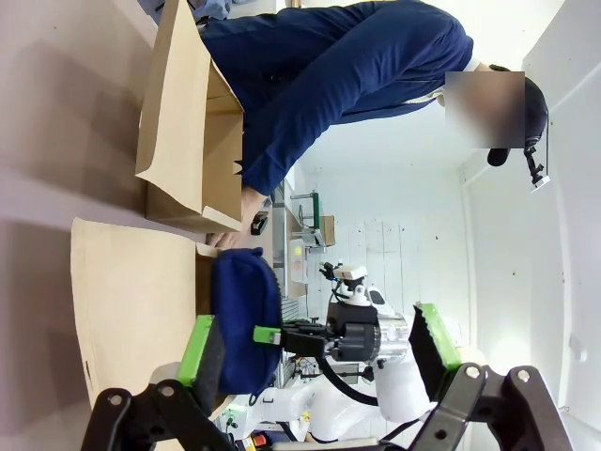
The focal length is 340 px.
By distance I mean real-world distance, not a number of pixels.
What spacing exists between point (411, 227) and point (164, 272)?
3.668m

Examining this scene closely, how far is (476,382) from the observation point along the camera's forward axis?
0.274 ft

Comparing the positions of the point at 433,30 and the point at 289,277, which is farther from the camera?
the point at 289,277

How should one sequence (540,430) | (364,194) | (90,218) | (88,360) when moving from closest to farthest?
(540,430) < (88,360) < (90,218) < (364,194)

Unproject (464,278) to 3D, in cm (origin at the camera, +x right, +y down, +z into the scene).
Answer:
(183.4, 53.7, 348.5)

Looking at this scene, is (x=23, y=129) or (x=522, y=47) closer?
(x=23, y=129)

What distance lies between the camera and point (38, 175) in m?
0.245

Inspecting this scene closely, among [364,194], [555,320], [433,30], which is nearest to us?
[433,30]

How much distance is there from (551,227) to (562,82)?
3.350 feet

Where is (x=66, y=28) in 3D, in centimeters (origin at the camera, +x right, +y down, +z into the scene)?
(-24.6, -21.2, 25.1)

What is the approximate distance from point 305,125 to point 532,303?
8.019 feet

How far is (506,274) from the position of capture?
2.613 m

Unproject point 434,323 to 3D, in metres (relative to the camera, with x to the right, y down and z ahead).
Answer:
(0.051, 0.035, 0.118)

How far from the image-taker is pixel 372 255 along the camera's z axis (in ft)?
12.262

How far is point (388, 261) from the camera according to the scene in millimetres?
3693

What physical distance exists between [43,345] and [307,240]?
2.414 metres

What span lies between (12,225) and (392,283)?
3695mm

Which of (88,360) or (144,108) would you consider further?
(144,108)

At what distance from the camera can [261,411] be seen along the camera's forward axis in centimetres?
96.6

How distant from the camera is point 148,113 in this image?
0.266 metres

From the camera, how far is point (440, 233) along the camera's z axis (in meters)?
3.649

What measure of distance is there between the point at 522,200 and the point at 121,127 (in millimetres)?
2850

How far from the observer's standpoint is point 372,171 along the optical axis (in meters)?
3.896
